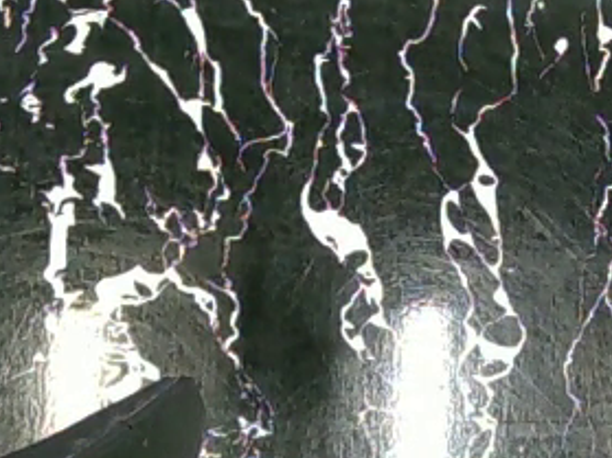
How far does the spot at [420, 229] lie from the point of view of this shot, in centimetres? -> 33.7 centimetres.
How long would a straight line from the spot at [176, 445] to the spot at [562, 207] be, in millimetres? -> 242 millimetres.
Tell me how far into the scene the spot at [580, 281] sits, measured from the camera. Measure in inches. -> 13.4 inches.
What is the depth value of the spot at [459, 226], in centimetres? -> 33.8 centimetres.
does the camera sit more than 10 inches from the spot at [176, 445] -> No.
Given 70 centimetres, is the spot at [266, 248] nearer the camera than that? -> Yes.
